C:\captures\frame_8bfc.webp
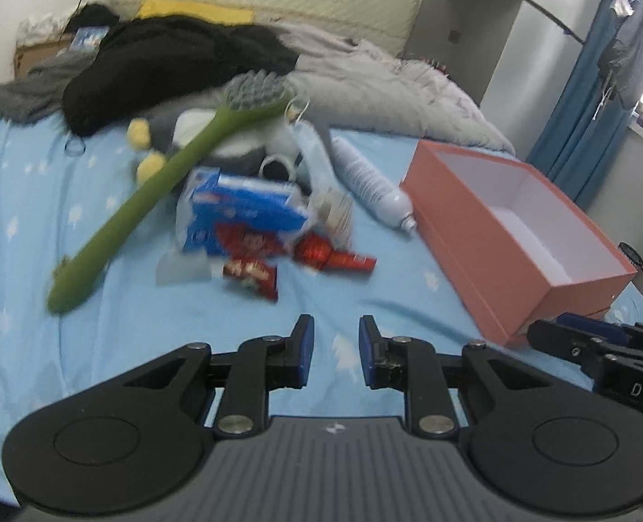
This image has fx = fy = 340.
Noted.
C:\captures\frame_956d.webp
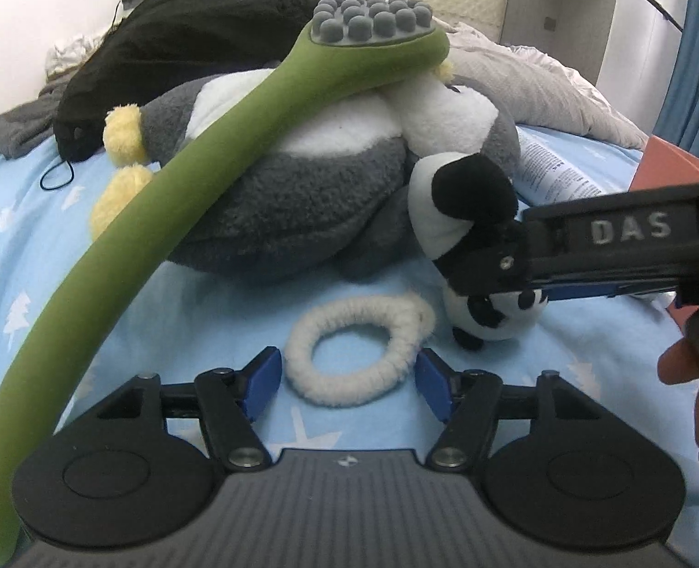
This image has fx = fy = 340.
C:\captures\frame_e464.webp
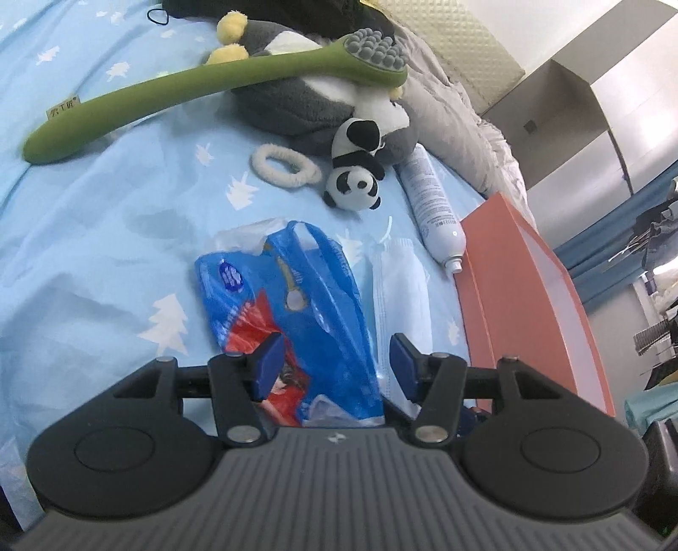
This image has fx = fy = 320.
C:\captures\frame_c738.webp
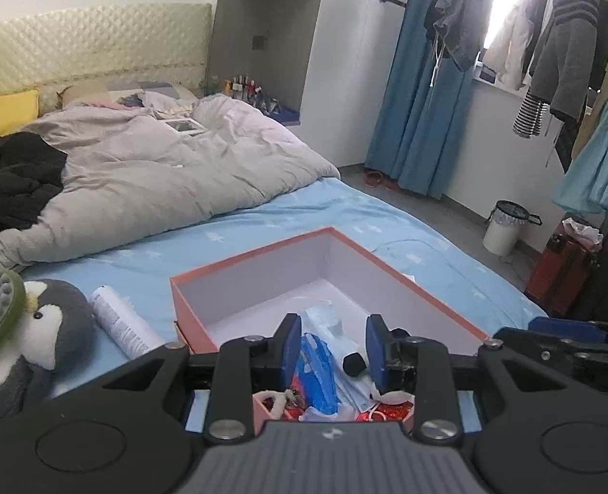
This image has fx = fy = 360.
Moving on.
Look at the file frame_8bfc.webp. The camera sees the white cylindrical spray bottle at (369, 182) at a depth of 536 millimeters.
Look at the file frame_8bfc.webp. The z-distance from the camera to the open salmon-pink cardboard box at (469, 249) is 429 millimeters.
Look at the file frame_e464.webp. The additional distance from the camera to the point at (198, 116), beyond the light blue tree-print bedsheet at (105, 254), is 121 millimeters.
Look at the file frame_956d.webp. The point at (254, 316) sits 180 millimeters from the camera.
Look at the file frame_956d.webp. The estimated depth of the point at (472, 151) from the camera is 209 millimeters.
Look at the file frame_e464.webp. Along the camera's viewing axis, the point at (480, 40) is 1447 millimeters out.
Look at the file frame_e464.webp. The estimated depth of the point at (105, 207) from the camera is 174 millimeters.
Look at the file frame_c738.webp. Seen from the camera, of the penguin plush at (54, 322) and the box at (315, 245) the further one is the box.
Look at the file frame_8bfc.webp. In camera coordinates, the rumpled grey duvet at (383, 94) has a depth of 763 millimeters.
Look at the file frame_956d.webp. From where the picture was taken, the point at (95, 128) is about 300 millimeters away.
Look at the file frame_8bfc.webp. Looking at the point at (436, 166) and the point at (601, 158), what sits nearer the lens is the point at (436, 166).
